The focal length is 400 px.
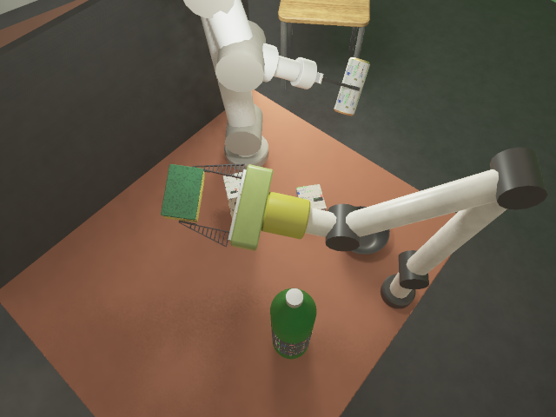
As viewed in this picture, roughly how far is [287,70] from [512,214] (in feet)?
4.903

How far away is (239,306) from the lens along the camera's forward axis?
1002 mm

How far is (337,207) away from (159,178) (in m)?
0.669

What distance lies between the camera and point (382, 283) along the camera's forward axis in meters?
1.017

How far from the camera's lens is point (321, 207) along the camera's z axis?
1118mm

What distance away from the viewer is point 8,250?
98.1 cm

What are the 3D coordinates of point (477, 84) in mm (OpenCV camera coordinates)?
(1156, -717, 2334)

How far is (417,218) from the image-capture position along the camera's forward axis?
0.648 meters

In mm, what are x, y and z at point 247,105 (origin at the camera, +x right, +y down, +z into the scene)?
(-79, -265, 1035)

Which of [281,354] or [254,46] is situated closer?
[254,46]

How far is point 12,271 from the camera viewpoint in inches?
40.50

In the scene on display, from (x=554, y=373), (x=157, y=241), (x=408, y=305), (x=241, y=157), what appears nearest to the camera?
(x=408, y=305)

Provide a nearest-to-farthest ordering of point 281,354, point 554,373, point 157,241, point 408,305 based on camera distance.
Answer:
1. point 281,354
2. point 408,305
3. point 157,241
4. point 554,373

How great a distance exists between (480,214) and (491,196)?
0.057 meters

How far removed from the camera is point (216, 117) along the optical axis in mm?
1332

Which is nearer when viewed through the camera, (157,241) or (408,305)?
(408,305)

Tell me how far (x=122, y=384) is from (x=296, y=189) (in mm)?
653

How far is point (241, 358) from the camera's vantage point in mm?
938

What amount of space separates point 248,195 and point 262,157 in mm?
515

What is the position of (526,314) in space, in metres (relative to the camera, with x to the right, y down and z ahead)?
(1.014, 0.430, 1.641)

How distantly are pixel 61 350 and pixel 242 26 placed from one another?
0.841m

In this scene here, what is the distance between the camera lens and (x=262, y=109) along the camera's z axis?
1.351 meters

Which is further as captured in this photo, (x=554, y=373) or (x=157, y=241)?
(x=554, y=373)
